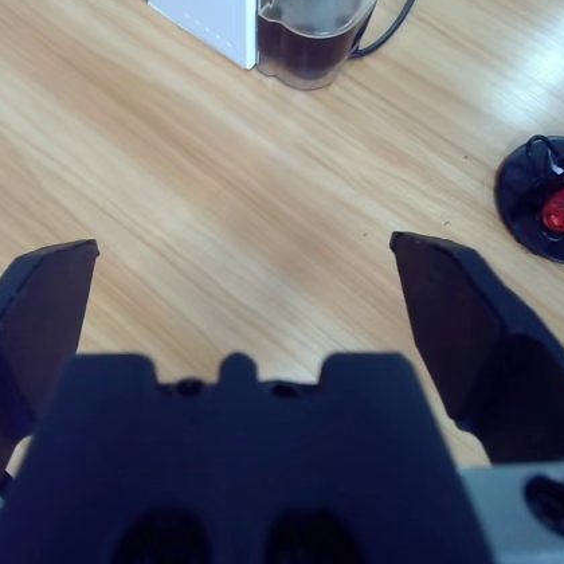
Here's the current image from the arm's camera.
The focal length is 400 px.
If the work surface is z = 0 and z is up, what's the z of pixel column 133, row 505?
roughly 0.279 m

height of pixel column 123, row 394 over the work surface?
roughly 0.269 m

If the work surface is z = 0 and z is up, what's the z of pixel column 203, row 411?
roughly 0.271 m

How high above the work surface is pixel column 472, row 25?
roughly 0.000 m

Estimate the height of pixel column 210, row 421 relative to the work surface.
roughly 0.272 m

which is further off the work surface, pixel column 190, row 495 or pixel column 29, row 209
pixel column 190, row 495

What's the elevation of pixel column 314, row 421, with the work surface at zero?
roughly 0.273 m

